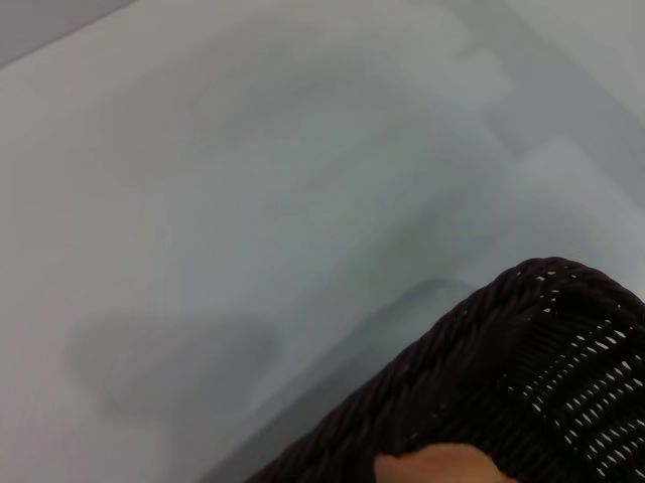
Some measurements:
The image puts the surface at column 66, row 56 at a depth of 461 millimeters.
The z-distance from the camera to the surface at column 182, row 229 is 404 millimeters.
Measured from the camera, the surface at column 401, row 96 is 459 millimeters away.
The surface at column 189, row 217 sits 408 millimeters from the camera.
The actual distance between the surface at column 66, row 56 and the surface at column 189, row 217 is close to 168 millimeters.
